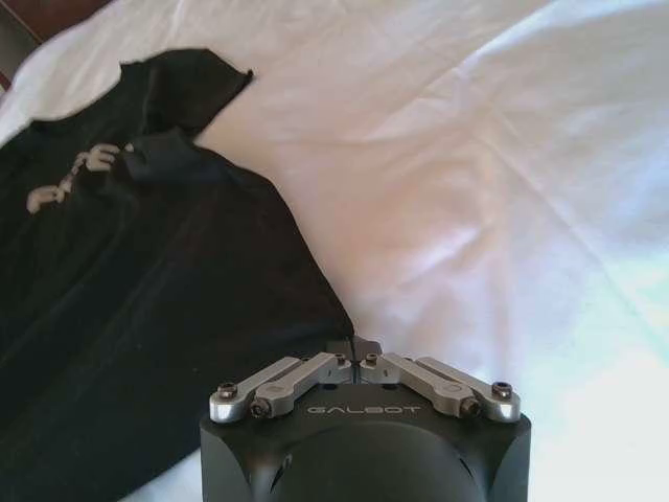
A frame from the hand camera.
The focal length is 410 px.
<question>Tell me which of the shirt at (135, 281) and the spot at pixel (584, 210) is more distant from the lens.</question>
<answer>The shirt at (135, 281).</answer>
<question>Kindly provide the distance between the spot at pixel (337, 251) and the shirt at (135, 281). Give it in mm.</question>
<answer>172 millimetres.</answer>
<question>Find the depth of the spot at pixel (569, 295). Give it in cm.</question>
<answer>20.2 centimetres.</answer>
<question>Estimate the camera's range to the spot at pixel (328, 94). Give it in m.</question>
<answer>0.376 metres.</answer>
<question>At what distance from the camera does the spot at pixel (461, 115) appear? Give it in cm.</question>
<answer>28.8 centimetres.</answer>
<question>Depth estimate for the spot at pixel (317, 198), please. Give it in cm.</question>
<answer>31.0 centimetres.</answer>
